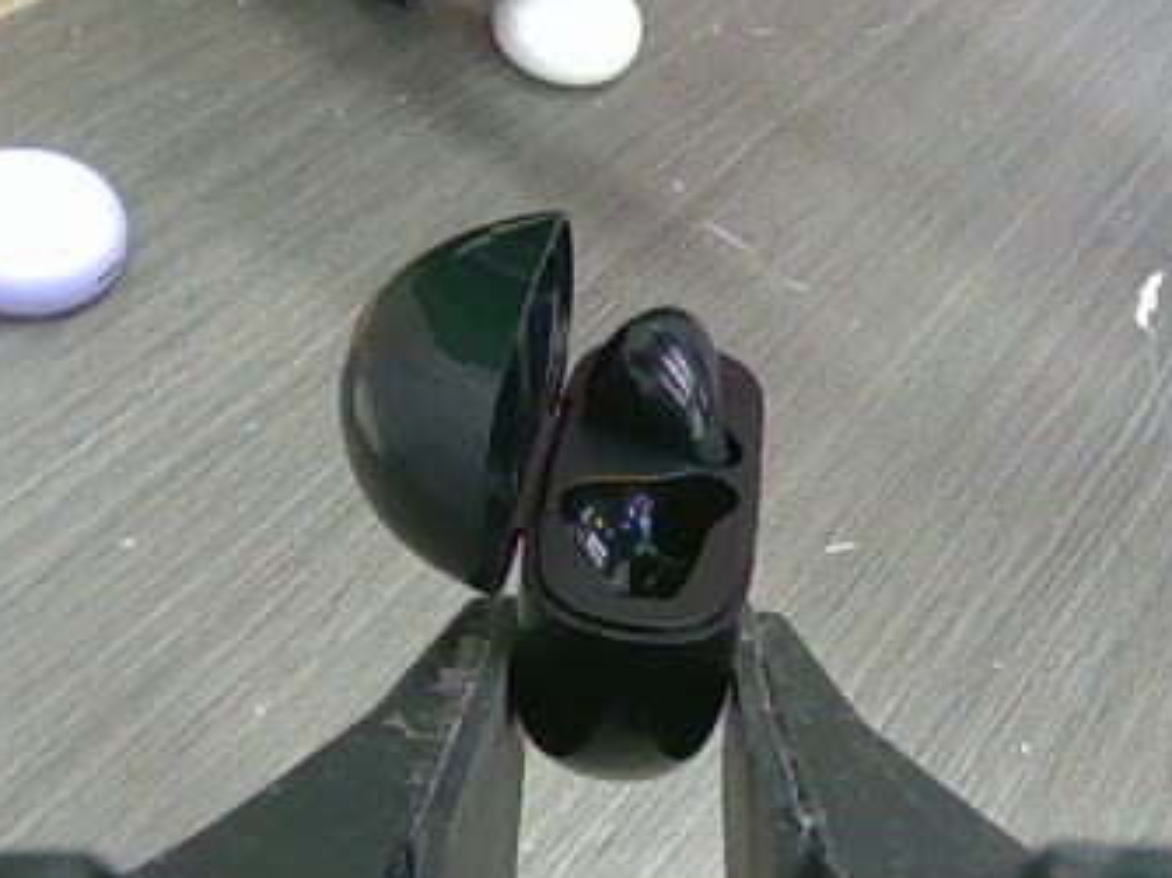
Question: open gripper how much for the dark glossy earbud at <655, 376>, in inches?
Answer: roughly 0.5 inches

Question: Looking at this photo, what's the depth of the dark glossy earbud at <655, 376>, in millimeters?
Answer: roughly 131 millimeters

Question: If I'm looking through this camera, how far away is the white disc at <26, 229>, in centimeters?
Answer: roughly 34.2 centimeters

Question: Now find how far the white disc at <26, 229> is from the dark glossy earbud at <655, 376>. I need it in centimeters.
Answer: roughly 26.7 centimeters

